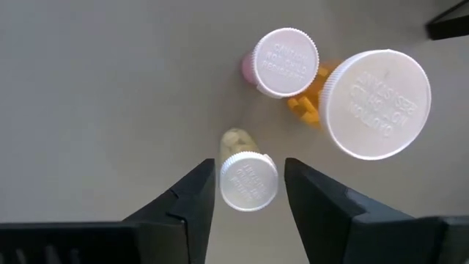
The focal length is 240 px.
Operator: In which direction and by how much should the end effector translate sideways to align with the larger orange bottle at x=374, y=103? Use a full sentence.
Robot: Taken left-right from the claw, the larger orange bottle at x=374, y=103 is located 4.5cm right.
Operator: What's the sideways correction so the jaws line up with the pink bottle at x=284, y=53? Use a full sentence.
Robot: Laterally, the pink bottle at x=284, y=53 lies away from the gripper tips by 0.9cm right.
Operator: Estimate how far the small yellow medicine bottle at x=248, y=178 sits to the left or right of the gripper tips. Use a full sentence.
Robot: The horizontal offset in the image from the tool tip to the small yellow medicine bottle at x=248, y=178 is 0.5cm left.
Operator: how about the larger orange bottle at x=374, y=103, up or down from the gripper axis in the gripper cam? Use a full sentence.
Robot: Seen from the hand camera, aiming at the larger orange bottle at x=374, y=103 calls for a shift up.
